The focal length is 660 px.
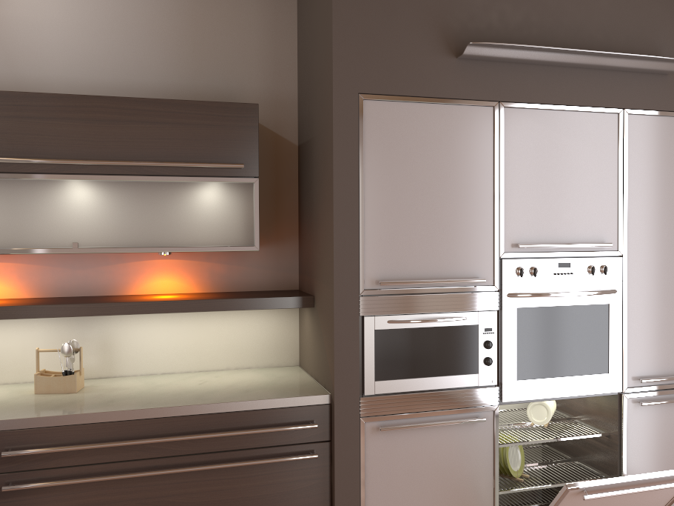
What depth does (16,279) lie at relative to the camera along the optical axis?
8.91 ft

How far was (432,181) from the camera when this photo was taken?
101 inches

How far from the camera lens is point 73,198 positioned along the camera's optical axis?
2479 mm

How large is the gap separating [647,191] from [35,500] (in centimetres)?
269

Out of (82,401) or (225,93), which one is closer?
(82,401)

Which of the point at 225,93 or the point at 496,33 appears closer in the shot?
the point at 496,33

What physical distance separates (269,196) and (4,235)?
110cm

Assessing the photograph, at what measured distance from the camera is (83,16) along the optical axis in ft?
9.03

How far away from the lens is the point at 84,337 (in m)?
2.80

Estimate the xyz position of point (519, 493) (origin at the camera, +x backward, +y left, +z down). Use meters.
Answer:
(-3.40, -0.94, 1.24)

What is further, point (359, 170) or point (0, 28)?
point (0, 28)

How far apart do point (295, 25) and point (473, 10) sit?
0.85 metres

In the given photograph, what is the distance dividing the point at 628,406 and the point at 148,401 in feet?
6.62

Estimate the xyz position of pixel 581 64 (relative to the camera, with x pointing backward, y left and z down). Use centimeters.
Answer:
(-268, -101, -77)

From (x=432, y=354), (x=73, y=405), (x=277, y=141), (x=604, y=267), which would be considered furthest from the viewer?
(x=277, y=141)

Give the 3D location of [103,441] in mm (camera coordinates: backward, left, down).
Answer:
(-2296, 809, 655)

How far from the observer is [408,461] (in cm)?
258

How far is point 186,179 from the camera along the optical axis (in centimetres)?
258

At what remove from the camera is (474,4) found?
259 centimetres

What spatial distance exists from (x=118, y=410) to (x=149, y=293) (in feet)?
2.20

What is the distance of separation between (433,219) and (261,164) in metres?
0.87

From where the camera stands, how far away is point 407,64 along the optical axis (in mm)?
2519

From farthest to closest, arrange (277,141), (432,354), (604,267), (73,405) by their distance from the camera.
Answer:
(277,141) > (604,267) > (432,354) > (73,405)
